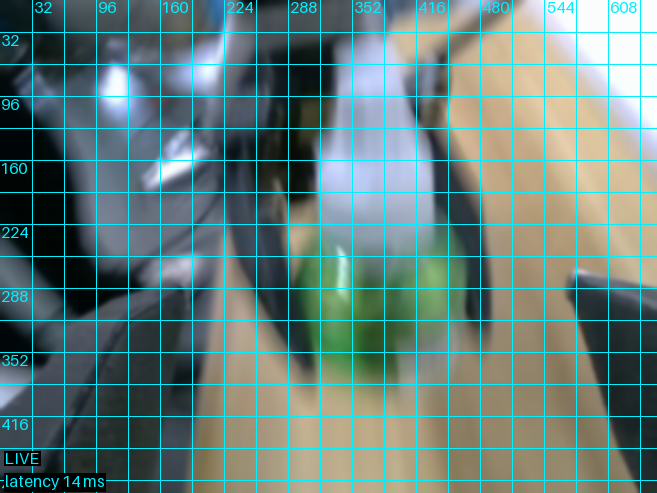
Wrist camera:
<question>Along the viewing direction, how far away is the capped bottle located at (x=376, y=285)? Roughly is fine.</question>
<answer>13 cm</answer>
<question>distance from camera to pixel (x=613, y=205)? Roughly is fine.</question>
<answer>34 cm</answer>
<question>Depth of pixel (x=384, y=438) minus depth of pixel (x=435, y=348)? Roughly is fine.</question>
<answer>12 cm</answer>
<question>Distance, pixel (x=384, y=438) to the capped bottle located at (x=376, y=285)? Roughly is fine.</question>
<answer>15 cm</answer>
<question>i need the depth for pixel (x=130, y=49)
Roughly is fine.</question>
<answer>26 cm</answer>
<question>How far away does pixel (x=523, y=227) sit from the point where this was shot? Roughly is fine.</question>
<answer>34 cm</answer>
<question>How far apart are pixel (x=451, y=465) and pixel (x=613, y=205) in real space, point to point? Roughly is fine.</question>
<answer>20 cm</answer>
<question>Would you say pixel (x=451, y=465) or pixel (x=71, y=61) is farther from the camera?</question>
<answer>pixel (x=71, y=61)</answer>
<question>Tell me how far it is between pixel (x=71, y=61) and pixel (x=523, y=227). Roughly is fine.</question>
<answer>27 cm</answer>
